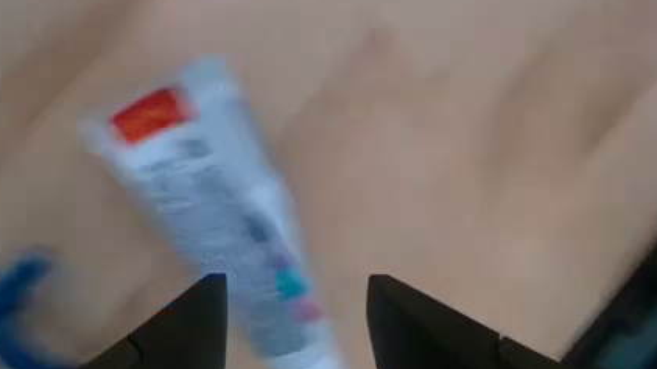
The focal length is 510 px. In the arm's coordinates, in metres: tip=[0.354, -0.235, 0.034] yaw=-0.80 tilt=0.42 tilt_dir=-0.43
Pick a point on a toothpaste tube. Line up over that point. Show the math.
Toothpaste tube: at (231, 179)
Going straight down, the gripper lands at: (258, 270)
Offset right in the image ~ -0.007 m
Offset up in the image ~ 0.024 m
Image right, in the arm's axes = (cos(yaw), sin(yaw)) = (cos(-0.80), sin(-0.80)) = (0.697, -0.717)
Image up, in the arm's axes = (-sin(yaw), cos(yaw)) = (0.717, 0.697)
Move = offset right * image right + offset up * image up = -0.007 * (0.697, -0.717) + 0.024 * (0.717, 0.697) = (0.012, 0.022) m
Goal = tip + move = (0.354, -0.235) + (0.012, 0.022) = (0.366, -0.213) m
Length of the move = sqrt(0.012**2 + 0.022**2) = 0.025 m
Lined up already (within 0.02 m)? 0.025 >= 0.02, so no
